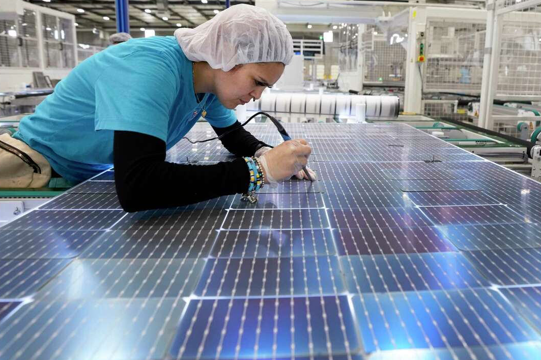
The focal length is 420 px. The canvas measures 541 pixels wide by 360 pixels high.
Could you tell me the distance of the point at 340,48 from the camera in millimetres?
9081

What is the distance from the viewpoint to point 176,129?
158cm

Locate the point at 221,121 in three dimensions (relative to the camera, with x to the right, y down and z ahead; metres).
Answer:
(-0.23, -0.27, 1.94)

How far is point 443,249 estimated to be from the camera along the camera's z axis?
0.92 m

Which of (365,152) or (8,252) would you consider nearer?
(8,252)

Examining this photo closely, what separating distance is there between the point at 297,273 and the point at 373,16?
4583mm

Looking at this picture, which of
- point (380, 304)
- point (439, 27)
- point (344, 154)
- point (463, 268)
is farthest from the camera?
point (439, 27)

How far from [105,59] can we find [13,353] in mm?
920

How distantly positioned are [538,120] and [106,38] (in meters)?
25.0

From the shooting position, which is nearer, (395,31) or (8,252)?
(8,252)

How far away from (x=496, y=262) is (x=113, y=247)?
0.83m

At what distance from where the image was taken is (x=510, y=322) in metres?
0.65

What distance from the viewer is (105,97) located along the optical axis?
45.3 inches

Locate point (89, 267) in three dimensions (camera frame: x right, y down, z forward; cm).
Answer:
(-37, 18, 85)

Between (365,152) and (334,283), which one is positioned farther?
(365,152)

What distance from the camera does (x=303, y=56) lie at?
690 centimetres

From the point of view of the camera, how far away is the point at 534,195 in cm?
135

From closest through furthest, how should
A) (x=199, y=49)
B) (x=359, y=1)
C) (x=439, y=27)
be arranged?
(x=199, y=49), (x=359, y=1), (x=439, y=27)

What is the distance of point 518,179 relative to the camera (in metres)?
1.54

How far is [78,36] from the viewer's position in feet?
79.8

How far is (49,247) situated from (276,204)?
0.62 metres

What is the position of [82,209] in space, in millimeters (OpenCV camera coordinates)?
(-551, 87, 1227)

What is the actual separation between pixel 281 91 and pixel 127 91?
3685mm
